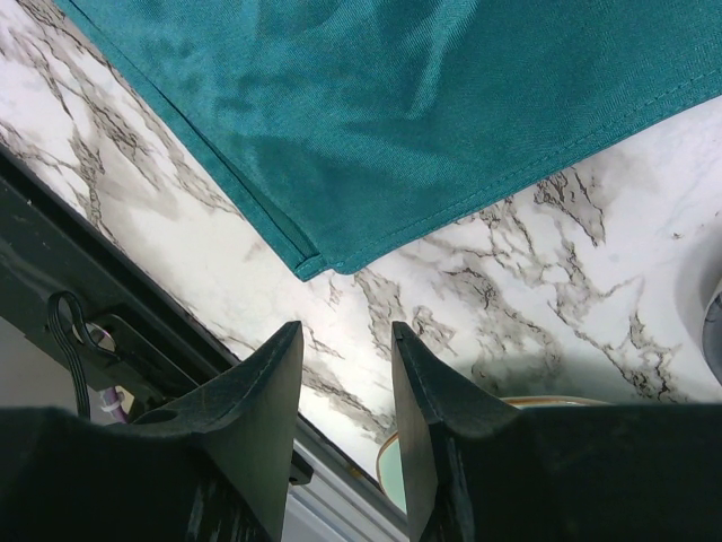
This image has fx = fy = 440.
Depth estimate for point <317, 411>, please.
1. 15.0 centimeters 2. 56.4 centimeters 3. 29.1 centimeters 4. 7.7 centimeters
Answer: 3.
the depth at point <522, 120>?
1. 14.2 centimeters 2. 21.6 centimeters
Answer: 1.
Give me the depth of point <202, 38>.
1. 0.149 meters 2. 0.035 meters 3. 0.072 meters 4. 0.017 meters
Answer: 1.
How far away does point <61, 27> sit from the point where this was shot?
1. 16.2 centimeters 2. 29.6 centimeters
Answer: 1.
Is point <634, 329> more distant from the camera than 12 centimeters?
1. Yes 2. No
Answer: 1.
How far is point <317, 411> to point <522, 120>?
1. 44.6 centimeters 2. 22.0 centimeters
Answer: 2.
